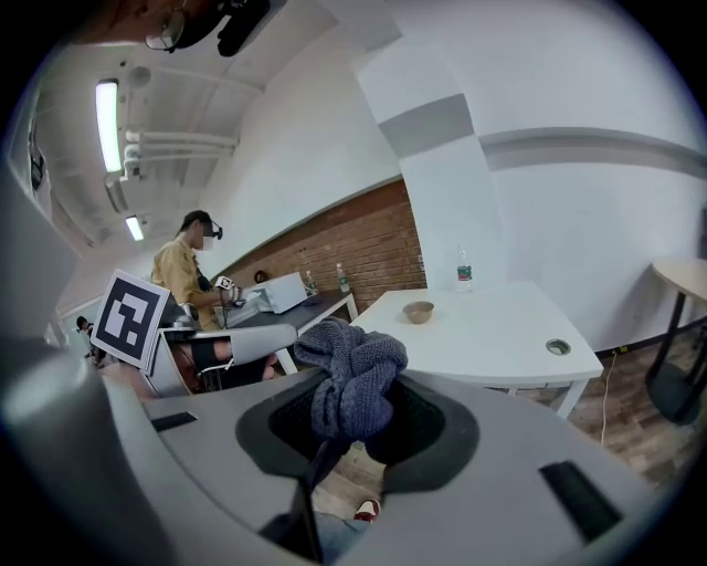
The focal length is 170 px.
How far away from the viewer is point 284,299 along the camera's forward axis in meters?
1.169

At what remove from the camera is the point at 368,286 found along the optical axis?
1266mm

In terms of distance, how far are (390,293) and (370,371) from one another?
0.875 metres

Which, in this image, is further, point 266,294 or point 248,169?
point 248,169

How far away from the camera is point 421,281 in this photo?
1.047 meters

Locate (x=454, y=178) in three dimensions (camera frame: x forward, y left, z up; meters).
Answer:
(0.621, -0.438, 0.484)

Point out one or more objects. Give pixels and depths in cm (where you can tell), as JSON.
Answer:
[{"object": "tube light", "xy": [107, 124]}, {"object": "cloth", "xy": [351, 380], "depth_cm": 8.5}]

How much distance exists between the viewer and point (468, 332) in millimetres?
425

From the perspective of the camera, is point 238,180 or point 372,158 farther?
point 238,180

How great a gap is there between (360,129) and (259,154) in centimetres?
116.8

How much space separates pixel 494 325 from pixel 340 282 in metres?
1.037

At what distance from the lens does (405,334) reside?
1.721 feet

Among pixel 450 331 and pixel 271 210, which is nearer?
pixel 450 331

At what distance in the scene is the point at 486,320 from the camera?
0.443 metres

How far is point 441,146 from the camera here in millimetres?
591

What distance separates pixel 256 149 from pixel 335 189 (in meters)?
1.180

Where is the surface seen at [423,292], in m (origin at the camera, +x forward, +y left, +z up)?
(0.827, -0.338, -0.039)

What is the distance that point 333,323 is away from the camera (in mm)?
103
